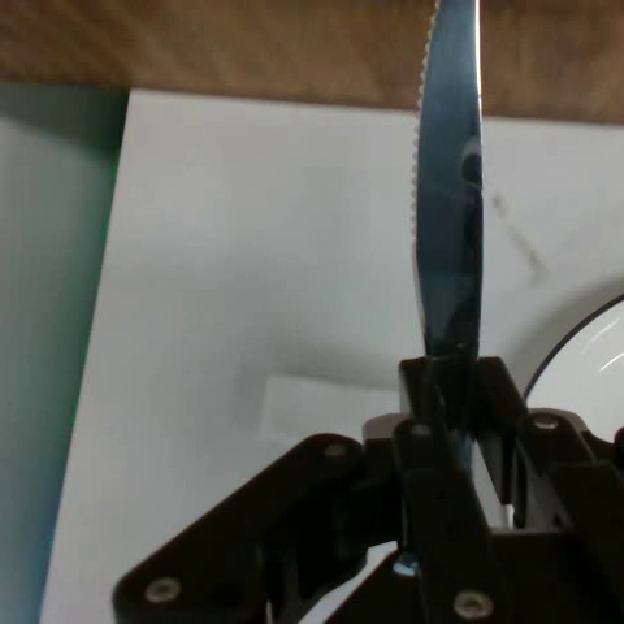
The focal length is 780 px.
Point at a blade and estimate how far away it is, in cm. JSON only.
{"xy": [449, 174], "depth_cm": 16.8}
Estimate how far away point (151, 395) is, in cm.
40.7
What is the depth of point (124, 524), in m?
0.407
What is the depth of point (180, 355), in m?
0.405
